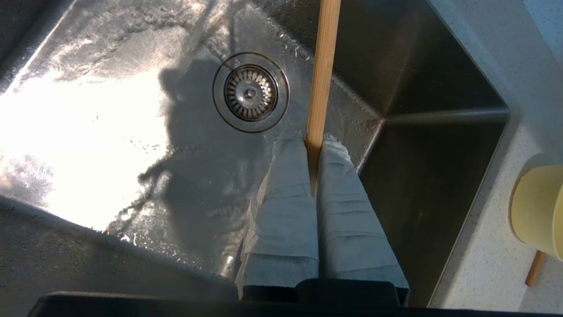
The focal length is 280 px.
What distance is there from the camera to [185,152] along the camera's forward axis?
1.271 ft

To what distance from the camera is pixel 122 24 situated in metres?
0.341

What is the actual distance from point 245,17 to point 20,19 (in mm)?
248

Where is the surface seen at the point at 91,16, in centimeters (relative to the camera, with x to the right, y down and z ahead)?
(-22.4, -16.7, 32.8)

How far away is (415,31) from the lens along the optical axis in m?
0.310

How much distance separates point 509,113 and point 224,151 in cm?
37.2

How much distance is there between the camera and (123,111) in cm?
35.1

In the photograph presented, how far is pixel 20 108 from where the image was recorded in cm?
30.9

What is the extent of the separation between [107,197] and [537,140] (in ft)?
1.801

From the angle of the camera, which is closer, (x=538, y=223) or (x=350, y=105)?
(x=538, y=223)

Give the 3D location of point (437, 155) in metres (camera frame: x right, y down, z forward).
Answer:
(0.221, -0.006, 0.404)

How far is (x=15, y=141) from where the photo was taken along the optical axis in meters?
0.309

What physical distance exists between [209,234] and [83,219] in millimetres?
156

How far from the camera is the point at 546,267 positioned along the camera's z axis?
38.8 cm

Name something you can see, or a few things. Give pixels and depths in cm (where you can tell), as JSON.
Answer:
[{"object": "counter", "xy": [488, 259], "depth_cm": 33.9}, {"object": "pale yellow bowl", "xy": [538, 207], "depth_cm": 31.8}, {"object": "stick", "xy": [323, 66]}]

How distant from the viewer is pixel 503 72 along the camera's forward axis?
318mm
